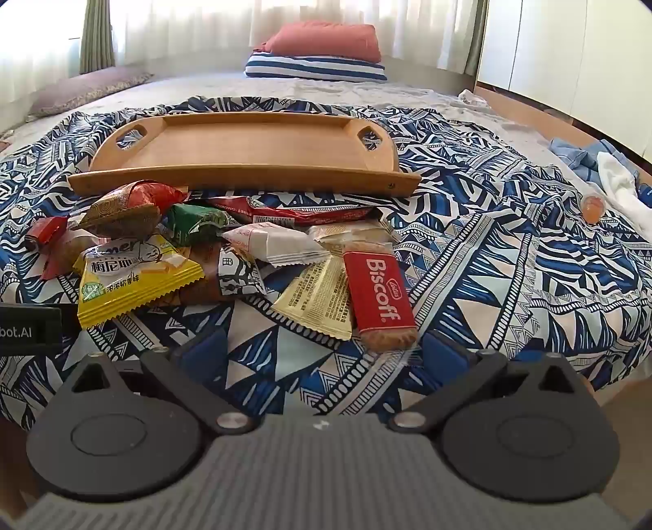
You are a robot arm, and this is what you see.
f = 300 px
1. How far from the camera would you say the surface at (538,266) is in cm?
21.3 cm.
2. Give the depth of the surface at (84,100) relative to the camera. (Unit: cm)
90.4 cm.
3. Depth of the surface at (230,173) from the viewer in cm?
26.8 cm.
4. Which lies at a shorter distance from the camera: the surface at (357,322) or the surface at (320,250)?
The surface at (357,322).
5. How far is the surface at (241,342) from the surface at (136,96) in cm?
116.4 cm.
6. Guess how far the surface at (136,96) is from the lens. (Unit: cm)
85.5 cm.
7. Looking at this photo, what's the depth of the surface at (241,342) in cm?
14.5 cm.
